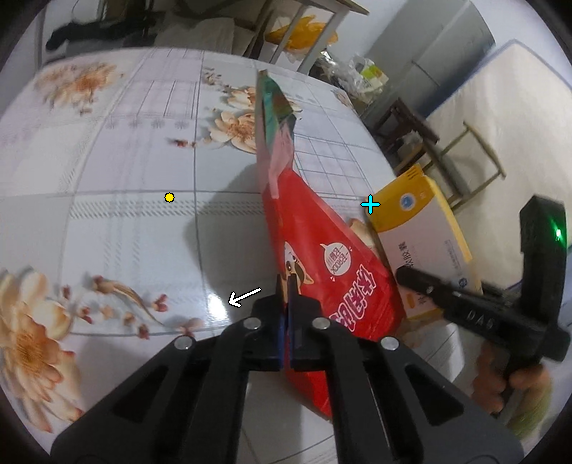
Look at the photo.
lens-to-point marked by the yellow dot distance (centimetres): 13.8
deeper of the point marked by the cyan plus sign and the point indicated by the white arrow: point marked by the cyan plus sign
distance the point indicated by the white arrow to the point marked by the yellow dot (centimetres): 8.4
